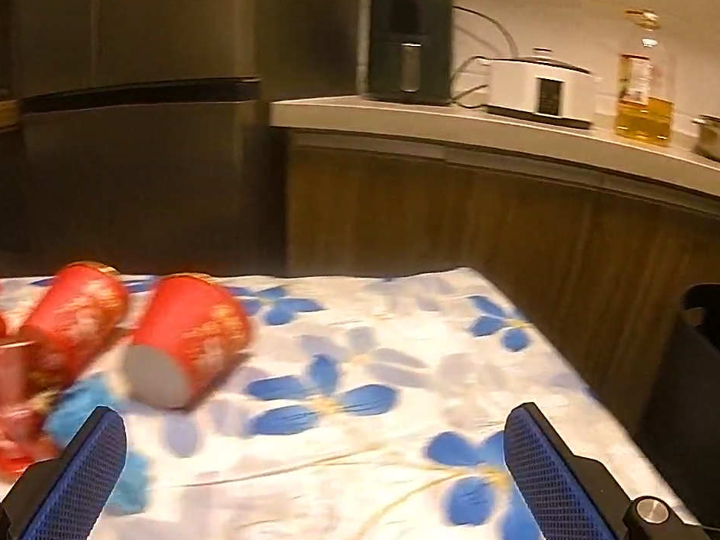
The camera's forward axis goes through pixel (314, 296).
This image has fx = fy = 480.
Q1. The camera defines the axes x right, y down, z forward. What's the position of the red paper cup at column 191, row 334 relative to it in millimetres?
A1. [-77, 31, 290]

